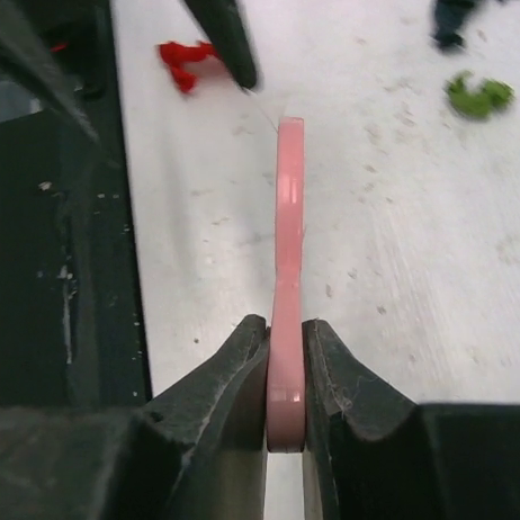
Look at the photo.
For this image, determine the depth of the green scrap. -> 40.5 centimeters
